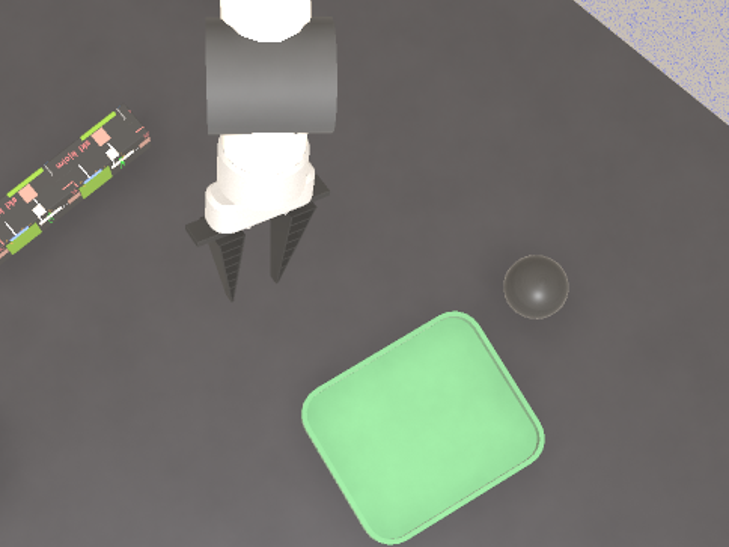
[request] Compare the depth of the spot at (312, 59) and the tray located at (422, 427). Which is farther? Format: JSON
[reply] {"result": "tray located at (422, 427)"}
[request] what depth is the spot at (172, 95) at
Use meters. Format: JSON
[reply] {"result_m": 1.28}
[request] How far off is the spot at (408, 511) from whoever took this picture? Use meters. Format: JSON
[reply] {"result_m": 1.22}
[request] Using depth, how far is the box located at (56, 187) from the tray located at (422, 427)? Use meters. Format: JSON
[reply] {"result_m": 0.41}
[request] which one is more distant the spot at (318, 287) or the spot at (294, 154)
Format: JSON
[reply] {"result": "spot at (318, 287)"}
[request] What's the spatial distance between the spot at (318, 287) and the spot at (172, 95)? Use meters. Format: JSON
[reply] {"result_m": 0.24}
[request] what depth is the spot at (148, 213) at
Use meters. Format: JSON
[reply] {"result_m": 1.25}
